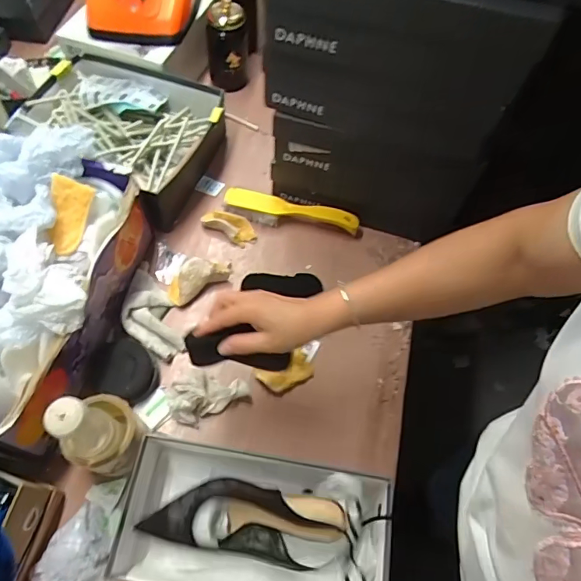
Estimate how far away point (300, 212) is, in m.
0.76
